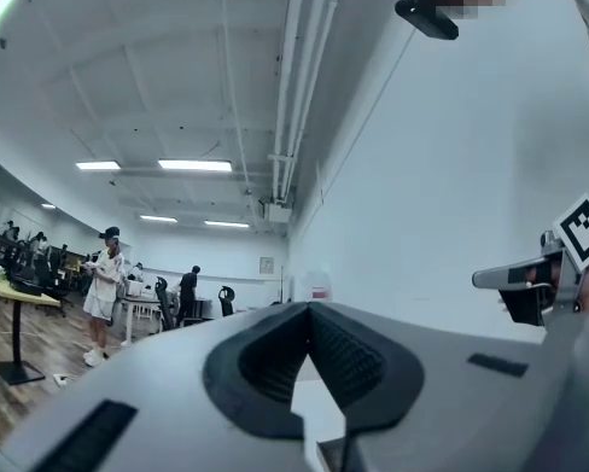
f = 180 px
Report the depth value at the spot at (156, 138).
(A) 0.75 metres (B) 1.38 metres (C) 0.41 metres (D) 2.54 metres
(D)

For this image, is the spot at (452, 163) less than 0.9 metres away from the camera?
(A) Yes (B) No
(A)

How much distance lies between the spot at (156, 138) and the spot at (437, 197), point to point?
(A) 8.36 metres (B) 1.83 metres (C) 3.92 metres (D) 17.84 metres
(C)

